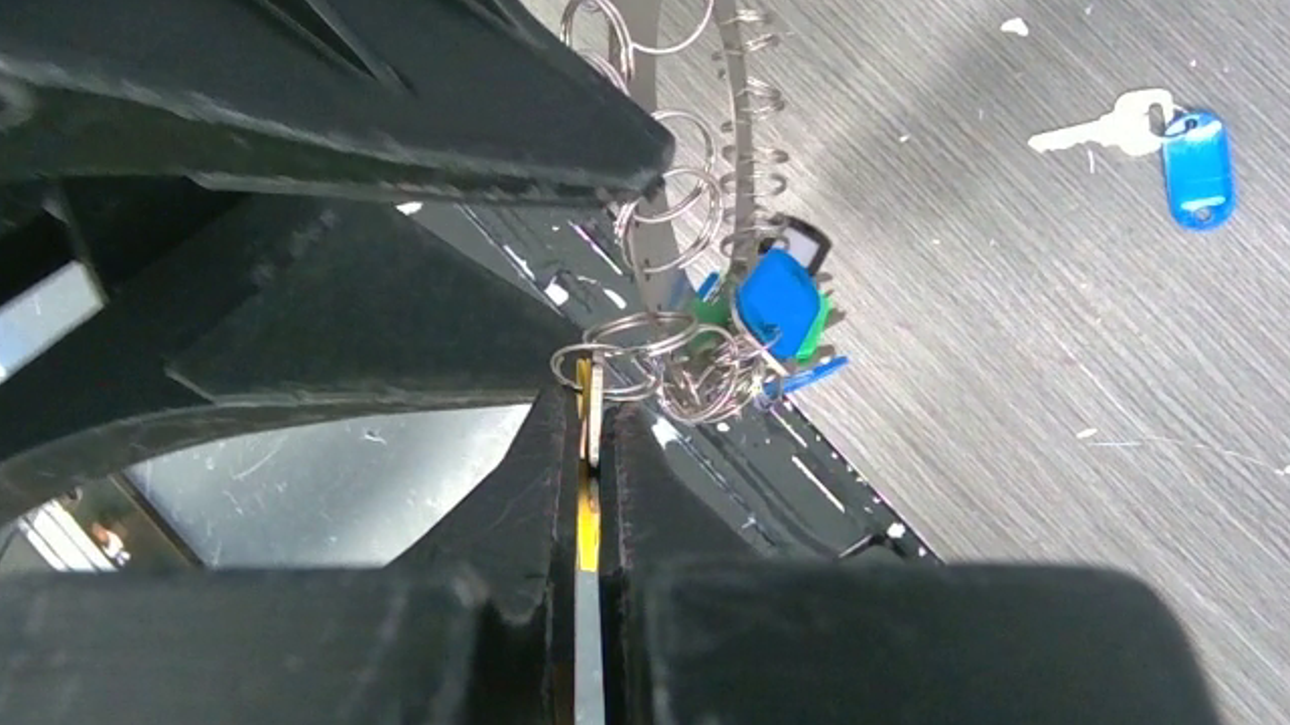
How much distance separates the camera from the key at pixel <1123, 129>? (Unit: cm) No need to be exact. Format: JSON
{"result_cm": 36}
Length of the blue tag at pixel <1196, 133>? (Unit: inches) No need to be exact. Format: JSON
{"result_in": 2}
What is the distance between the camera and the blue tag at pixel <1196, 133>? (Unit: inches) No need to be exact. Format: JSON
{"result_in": 14}
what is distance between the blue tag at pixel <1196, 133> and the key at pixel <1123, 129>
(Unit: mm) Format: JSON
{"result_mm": 26}
